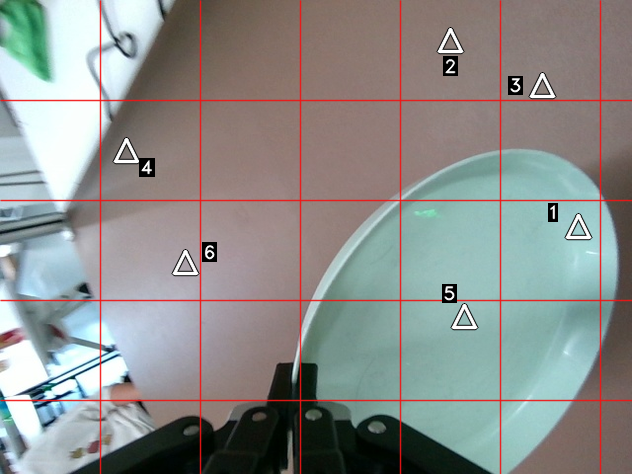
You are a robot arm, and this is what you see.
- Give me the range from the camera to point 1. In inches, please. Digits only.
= 7.1
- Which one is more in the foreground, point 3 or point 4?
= point 3
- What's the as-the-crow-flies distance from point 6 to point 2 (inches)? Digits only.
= 20.0
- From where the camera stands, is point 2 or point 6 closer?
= point 2
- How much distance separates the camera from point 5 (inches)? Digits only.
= 7.3
